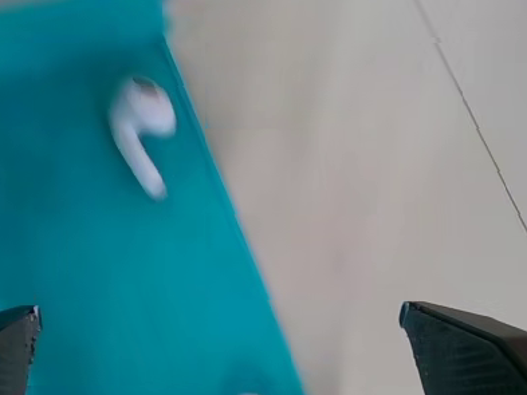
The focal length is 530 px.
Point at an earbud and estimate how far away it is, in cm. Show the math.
Pixel: (141, 110)
Edges: (142, 78), (142, 186)
Apparent size = 186 - 78 = 108 px
True size: about 3.8 cm
Distance from the camera = focal length * true size / apparent size = 530 * 3.8 / 108 = 18.6 cm
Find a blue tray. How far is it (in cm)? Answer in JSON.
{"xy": [161, 328], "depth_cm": 18.0}
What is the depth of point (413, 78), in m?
0.226
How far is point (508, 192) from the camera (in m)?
0.237
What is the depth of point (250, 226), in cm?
19.4
